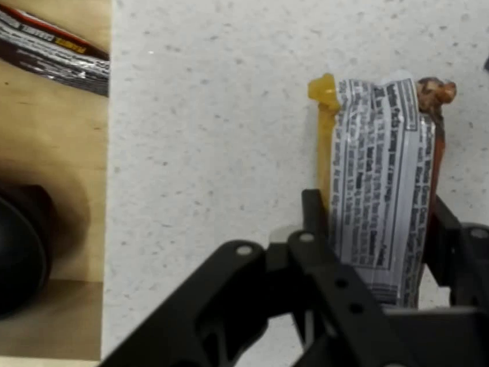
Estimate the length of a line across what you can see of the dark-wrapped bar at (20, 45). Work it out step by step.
Real span ≈ 3.7 cm
Edges: (12, 64), (34, 16)
Span in the image = √((34 − 12)² + (64 − 16)²) = 53 px
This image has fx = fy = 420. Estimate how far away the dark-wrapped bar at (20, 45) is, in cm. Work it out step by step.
Depth = focal length × real span / span in the image = 420 × 3.7 / 53 = 29.3 cm
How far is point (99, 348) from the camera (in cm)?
32.1
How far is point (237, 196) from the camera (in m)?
0.202
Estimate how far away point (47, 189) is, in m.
0.348
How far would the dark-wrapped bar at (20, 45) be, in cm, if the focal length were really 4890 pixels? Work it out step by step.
Depth = focal length × real span / span in the image = 4890 × 3.7 / 53 = 341.4 cm
